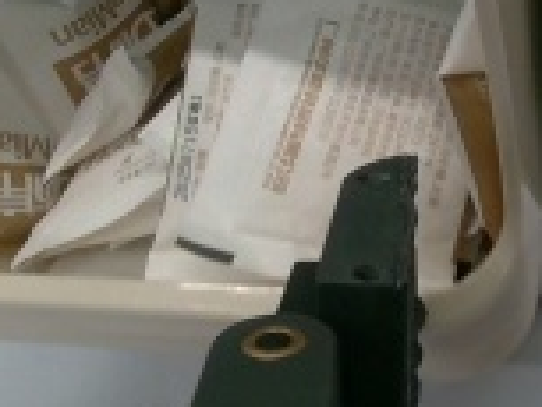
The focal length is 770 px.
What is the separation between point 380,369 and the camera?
0.076 m

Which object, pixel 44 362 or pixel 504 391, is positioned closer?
pixel 504 391

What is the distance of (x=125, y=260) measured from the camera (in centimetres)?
16.5

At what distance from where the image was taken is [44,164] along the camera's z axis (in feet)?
0.589

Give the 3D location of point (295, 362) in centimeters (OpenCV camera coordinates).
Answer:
(0.2, 1.4, 6.9)

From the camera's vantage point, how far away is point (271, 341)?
2.91 inches

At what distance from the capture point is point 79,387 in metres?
0.215

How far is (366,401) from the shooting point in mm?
77

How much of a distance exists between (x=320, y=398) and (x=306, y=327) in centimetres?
1.1

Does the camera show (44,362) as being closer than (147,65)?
No

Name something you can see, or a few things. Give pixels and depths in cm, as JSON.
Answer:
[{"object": "sachets", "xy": [288, 104], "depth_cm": 14.7}]

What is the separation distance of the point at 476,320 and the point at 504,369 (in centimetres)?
7.4

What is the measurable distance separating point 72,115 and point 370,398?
0.401 feet

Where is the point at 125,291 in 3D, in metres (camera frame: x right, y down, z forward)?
(-0.021, 0.013, 0.122)

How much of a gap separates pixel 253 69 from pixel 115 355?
0.329 feet

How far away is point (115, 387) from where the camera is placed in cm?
21.0

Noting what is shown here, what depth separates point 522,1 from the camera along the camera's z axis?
0.275 feet
